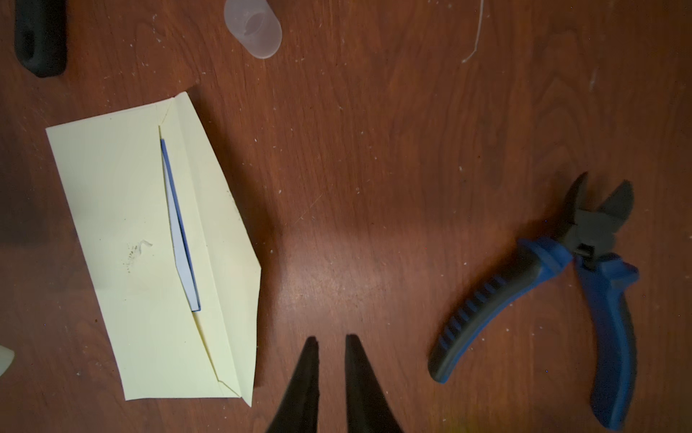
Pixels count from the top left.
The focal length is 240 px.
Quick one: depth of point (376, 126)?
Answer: The camera is 15.5 centimetres from point (376, 126).
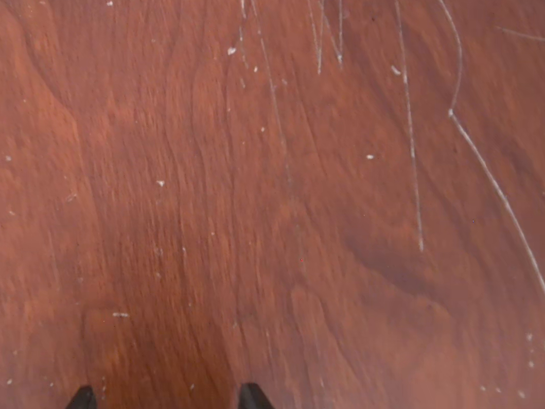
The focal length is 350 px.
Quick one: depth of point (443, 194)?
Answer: The camera is 13.4 centimetres from point (443, 194).
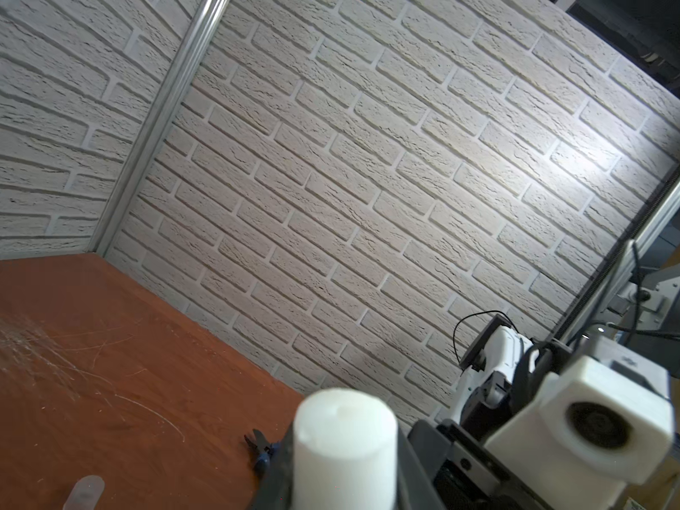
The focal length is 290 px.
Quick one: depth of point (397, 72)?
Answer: The camera is 62.1 centimetres from point (397, 72).
